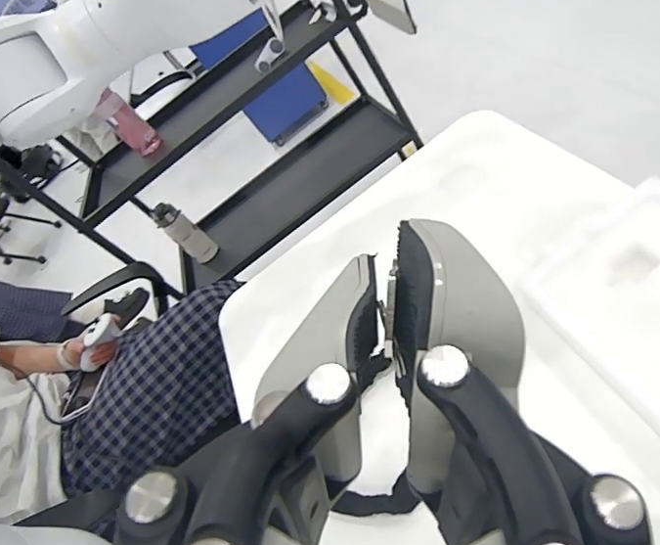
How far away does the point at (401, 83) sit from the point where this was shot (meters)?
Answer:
2.213 m.
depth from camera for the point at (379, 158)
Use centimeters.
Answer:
125.1 cm.
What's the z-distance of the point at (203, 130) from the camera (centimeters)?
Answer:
116.8 cm.
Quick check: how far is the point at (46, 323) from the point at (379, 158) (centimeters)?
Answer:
123.8 cm.
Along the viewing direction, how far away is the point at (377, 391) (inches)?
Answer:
23.0 in.
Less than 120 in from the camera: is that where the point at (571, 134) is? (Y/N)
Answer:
Y.
